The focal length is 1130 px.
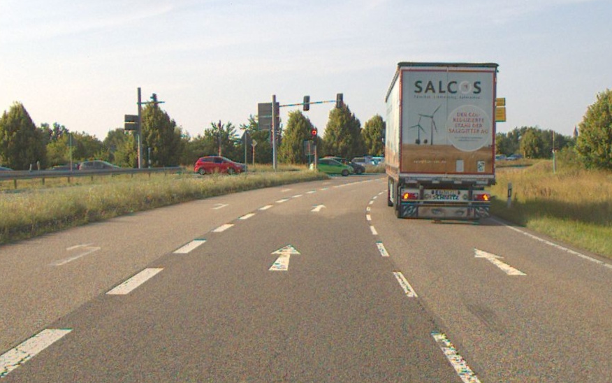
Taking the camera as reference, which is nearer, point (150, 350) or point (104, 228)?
point (150, 350)

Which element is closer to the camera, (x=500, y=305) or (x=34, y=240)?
(x=500, y=305)

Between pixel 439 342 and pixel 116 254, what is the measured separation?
1015 centimetres

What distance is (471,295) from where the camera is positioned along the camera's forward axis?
13435 mm

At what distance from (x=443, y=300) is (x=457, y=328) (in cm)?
232

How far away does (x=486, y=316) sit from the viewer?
11537 millimetres

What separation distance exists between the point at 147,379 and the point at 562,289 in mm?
7482

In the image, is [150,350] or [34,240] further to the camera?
[34,240]

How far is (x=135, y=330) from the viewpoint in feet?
34.6

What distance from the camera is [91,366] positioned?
8617mm

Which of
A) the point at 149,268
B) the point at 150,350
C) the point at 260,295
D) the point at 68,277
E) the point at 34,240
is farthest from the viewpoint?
the point at 34,240

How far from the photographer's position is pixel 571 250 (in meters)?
20.7

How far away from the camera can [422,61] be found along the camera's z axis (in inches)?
1145

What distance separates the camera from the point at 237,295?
43.3 feet

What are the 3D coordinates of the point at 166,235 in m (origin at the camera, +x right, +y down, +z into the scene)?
(-2.95, 0.88, 23.97)

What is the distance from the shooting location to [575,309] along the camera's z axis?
12.1 meters

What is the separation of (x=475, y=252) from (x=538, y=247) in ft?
7.98

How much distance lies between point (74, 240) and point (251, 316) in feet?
38.7

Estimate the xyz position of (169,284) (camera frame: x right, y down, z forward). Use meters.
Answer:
(-1.73, 1.13, 14.42)

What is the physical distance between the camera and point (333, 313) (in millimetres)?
11585

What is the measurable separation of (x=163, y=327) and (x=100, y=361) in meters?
1.88

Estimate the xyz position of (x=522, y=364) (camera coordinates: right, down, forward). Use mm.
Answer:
(1690, 1282, 8781)

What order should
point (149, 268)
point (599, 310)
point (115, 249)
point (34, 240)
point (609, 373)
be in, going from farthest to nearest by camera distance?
point (34, 240) → point (115, 249) → point (149, 268) → point (599, 310) → point (609, 373)
